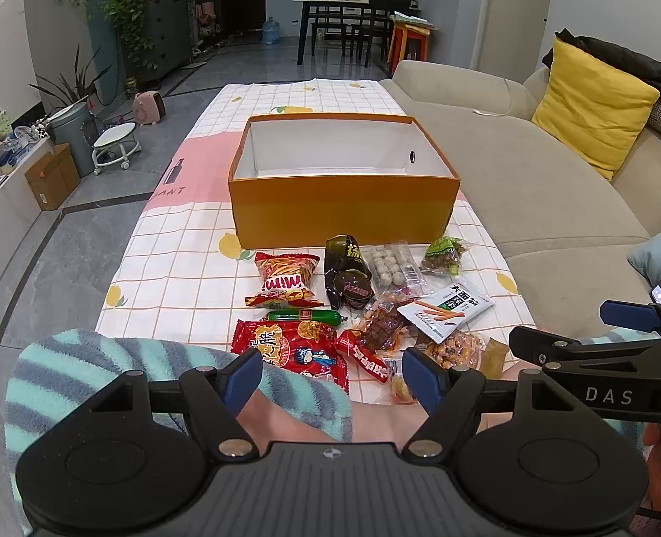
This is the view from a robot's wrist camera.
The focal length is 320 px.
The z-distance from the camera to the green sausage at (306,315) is 34.5 centimetres.
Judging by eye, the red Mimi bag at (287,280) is 34.4 centimetres from the camera.
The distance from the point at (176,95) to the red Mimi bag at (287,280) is 271.8 centimetres.
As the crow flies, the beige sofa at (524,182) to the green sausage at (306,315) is 59.6 centimetres.
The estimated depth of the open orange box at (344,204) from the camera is 40.1 centimetres.
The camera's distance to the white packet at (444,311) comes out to 35.5 centimetres.
